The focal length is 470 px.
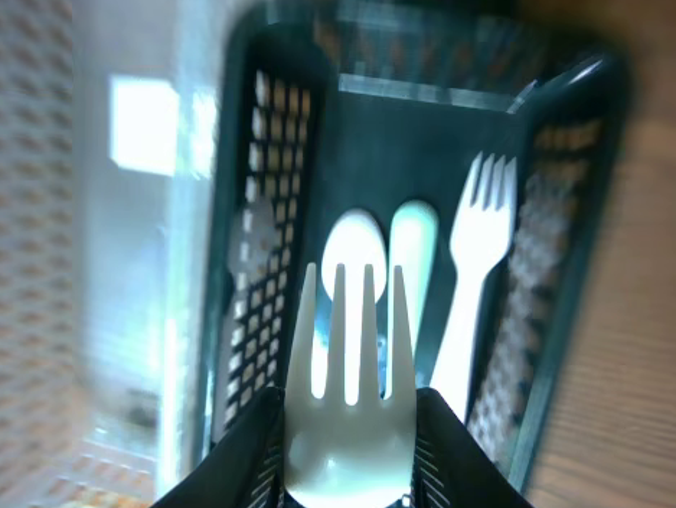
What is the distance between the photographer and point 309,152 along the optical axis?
225 millimetres

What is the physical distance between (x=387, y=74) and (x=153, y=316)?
0.628 feet

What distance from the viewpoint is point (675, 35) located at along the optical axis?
0.198 m

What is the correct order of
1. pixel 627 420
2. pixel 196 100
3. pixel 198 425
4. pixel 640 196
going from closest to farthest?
pixel 196 100 → pixel 198 425 → pixel 640 196 → pixel 627 420

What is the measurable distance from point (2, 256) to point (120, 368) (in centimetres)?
10.2

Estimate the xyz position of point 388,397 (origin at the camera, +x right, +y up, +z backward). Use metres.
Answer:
(0.009, -0.026, -0.086)

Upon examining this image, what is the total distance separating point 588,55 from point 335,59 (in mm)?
99

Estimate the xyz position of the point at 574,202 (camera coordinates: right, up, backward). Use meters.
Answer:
(0.082, 0.018, -0.160)

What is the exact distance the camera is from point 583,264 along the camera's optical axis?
0.150 m

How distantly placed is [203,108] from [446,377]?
0.551 ft

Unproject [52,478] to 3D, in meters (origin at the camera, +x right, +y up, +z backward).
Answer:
(-0.171, -0.134, -0.281)

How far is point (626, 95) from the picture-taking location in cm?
13.6

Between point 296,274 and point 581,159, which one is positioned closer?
point 581,159

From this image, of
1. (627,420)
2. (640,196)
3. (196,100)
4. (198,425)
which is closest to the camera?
(196,100)

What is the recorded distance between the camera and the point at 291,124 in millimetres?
200

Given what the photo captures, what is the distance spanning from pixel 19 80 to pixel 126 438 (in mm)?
220

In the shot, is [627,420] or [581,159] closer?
[581,159]

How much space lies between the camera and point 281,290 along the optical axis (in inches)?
9.17

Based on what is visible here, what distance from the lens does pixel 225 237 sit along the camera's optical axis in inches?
6.50

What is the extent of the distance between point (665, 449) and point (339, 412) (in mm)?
237

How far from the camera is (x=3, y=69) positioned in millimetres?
207

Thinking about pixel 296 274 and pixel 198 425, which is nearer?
pixel 198 425

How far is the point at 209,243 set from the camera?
0.537 feet
